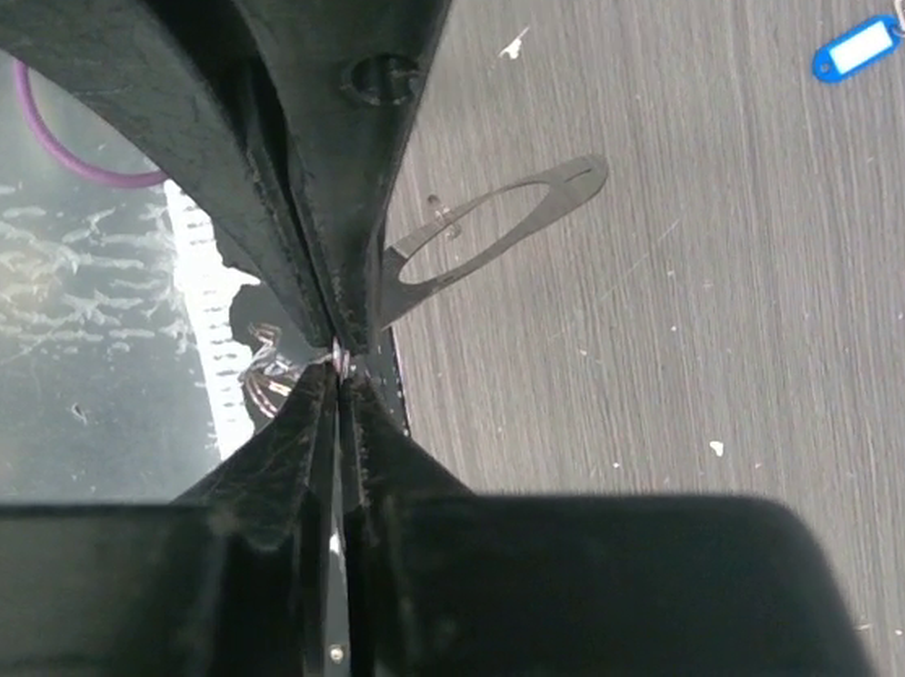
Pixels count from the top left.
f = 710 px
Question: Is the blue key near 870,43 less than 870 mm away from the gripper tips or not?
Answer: yes

